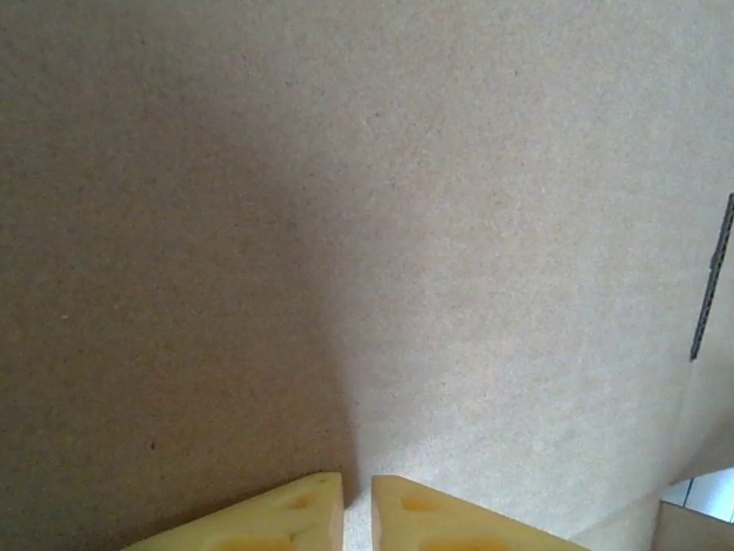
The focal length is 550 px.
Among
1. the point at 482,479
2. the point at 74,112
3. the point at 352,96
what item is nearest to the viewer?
the point at 74,112

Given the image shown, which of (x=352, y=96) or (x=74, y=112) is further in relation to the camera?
(x=352, y=96)

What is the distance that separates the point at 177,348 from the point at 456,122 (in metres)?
0.057

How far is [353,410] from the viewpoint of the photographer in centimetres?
9.2

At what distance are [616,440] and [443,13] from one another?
0.140 m

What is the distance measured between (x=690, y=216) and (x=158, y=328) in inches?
6.19

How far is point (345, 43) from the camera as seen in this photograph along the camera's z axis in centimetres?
7.6

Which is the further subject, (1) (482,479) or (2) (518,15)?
(1) (482,479)

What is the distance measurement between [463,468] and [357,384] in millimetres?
42

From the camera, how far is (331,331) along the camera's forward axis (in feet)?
0.280

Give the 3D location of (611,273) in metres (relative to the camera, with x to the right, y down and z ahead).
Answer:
(0.062, 0.000, 0.141)

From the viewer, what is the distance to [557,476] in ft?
0.491

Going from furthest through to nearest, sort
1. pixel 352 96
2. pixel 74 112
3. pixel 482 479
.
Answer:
pixel 482 479 > pixel 352 96 > pixel 74 112

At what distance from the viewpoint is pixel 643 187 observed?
0.141 meters

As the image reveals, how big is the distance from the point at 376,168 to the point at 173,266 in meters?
0.034

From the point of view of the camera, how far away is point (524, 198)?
4.32 inches

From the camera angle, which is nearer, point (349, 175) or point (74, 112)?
point (74, 112)

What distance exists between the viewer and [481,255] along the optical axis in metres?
0.105

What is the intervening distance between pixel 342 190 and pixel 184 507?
51 mm

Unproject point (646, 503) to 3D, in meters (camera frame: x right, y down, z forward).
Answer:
(0.103, 0.084, 0.201)

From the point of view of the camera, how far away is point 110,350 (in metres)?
0.064

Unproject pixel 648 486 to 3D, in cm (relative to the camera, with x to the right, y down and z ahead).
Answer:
(10.3, 7.7, 19.9)

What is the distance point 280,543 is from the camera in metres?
0.068
